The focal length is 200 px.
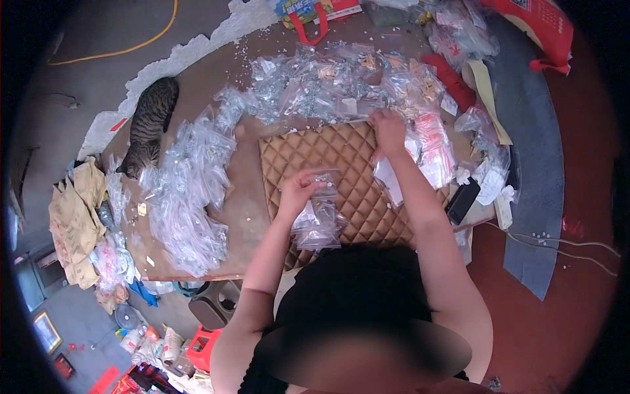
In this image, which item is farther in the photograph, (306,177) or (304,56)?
(304,56)

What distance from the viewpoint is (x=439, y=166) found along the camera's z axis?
20.40 inches

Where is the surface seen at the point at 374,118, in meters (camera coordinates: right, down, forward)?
(0.145, -0.215, 0.477)

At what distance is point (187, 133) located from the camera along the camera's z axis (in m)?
0.57

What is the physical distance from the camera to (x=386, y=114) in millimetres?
456

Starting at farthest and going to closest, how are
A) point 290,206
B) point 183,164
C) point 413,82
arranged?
point 183,164 → point 413,82 → point 290,206

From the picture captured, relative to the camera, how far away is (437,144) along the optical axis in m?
0.50

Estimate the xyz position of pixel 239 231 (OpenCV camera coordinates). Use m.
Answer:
(-0.276, 0.103, 0.662)

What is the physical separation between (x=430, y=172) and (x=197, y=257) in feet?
2.70

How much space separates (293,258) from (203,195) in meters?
0.35

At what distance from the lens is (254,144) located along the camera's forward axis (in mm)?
574

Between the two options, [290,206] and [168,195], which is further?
[168,195]

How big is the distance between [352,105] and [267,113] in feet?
0.83

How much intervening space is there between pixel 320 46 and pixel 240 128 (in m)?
0.37

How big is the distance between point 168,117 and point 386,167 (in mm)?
832

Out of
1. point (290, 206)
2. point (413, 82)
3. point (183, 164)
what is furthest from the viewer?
point (183, 164)

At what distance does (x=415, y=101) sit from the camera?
19.49 inches

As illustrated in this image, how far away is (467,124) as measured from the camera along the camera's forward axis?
0.46m

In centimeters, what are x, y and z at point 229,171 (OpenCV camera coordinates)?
(-29.7, -10.0, 62.4)

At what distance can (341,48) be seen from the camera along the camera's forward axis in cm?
49.3

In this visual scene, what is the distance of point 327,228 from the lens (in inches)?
22.35

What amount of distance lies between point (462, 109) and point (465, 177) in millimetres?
228

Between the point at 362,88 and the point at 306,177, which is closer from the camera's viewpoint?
the point at 306,177
